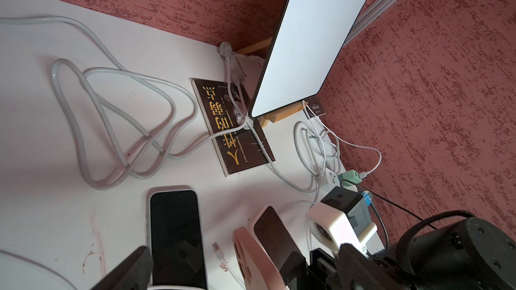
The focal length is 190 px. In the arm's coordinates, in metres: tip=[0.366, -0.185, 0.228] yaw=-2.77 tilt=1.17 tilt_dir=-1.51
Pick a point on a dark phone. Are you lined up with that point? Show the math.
Dark phone: pixel (177, 248)
Spot straight below the gripper: (144, 272)
Gap right in the picture ≈ 0.033 m
Gap up in the picture ≈ 0.026 m
Picture right, in the arm's axes = (cos(yaw), sin(yaw)) = (cos(-2.77), sin(-2.77)) = (-0.932, -0.363)
Picture up, in the arm's axes = (-sin(yaw), cos(yaw)) = (0.363, -0.932)
Move = gap right · picture right + gap up · picture up = 0.033 · (-0.932, -0.363) + 0.026 · (0.363, -0.932) = (-0.021, -0.036) m
Goal = tip + move = (0.366, -0.185) + (-0.021, -0.036) = (0.345, -0.221) m
Distance to move = √((-0.021)² + (-0.036)²) = 0.042 m
Lined up (within 0.02 m)? 0.042 ≥ 0.02, so no
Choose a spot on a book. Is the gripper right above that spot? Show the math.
Book: pixel (245, 153)
Spot straight below the gripper: (144, 272)
Gap right in the picture ≈ 0.144 m
Gap up in the picture ≈ 0.204 m
Picture right, in the arm's axes = (cos(yaw), sin(yaw)) = (cos(-2.77), sin(-2.77)) = (-0.932, -0.363)
Picture up, in the arm's axes = (-sin(yaw), cos(yaw)) = (0.363, -0.932)
Move = gap right · picture right + gap up · picture up = 0.144 · (-0.932, -0.363) + 0.204 · (0.363, -0.932) = (-0.060, -0.242) m
Goal = tip + move = (0.366, -0.185) + (-0.060, -0.242) = (0.306, -0.427) m
Distance to move = √((-0.060)² + (-0.242)²) = 0.249 m
Lined up (within 0.02 m)? 0.249 ≥ 0.02, so no
